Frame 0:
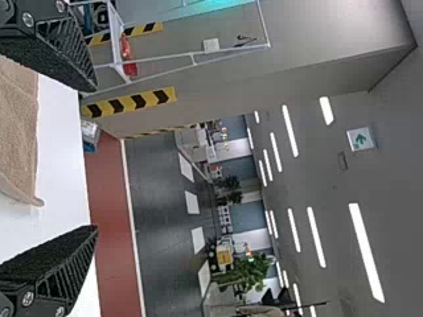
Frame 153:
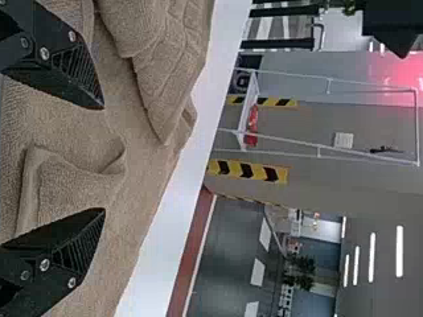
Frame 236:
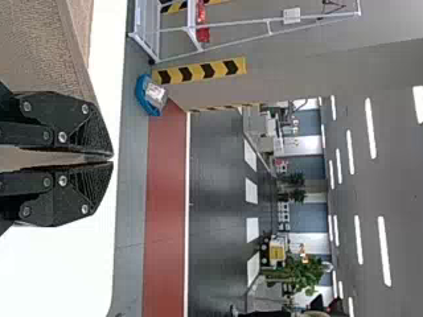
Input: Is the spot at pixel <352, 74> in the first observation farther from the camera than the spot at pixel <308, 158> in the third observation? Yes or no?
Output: No.
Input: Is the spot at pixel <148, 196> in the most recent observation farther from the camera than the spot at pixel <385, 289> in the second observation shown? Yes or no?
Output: No.
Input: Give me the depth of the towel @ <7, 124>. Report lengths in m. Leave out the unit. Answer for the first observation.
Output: 0.40
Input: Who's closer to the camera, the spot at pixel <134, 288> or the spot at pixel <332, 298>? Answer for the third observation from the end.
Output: spot at pixel <134, 288>
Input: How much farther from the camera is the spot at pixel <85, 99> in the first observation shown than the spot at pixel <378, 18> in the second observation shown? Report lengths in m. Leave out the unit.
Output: 0.63
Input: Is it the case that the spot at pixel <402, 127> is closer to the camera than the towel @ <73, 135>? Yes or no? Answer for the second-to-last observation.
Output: No.
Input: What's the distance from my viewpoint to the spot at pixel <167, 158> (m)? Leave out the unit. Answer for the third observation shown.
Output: 2.62
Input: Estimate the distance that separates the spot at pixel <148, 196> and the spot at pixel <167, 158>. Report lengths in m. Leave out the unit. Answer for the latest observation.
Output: 0.49
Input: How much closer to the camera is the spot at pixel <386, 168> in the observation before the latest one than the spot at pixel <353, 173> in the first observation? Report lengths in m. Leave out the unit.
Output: 1.79
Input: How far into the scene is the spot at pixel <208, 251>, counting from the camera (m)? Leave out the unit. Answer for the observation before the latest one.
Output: 3.20
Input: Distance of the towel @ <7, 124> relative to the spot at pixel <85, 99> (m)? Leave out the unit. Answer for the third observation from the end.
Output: 2.12
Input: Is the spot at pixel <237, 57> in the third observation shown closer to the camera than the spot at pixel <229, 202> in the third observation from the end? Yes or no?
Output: Yes.
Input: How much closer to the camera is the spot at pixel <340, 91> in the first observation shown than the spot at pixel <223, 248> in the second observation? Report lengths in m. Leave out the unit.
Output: 0.98
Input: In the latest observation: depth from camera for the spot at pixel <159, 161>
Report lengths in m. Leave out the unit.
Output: 2.48
